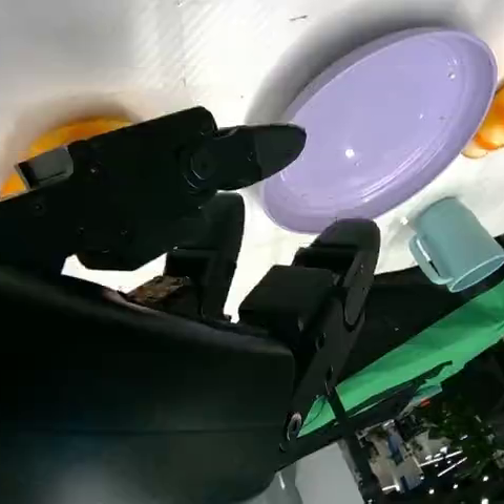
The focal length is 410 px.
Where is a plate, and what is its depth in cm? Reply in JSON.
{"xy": [387, 117], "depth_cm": 31.4}
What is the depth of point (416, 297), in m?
0.988
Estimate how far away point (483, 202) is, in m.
0.572
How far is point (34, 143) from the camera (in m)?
0.208
